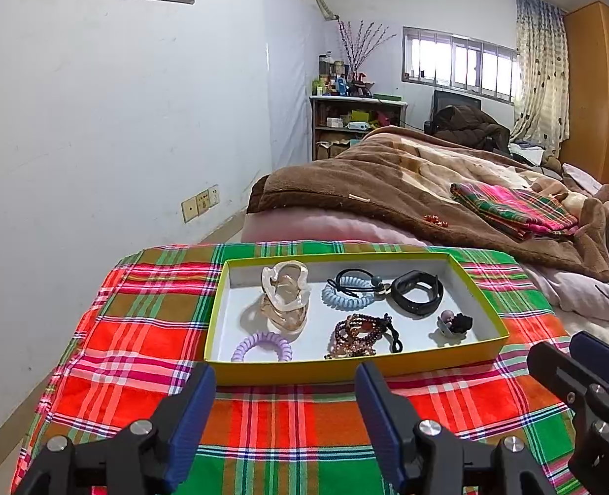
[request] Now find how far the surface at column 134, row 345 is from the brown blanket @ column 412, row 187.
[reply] Straight line: 67.0 cm.
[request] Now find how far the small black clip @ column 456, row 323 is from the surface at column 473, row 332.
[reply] Straight line: 3.5 cm.
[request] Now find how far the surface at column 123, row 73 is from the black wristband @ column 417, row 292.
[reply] Straight line: 103.8 cm.
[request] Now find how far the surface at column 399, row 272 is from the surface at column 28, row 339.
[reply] Straight line: 95.7 cm.
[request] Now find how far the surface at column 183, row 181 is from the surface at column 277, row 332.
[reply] Straight line: 105.4 cm.
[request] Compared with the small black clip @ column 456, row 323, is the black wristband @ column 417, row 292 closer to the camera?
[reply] No
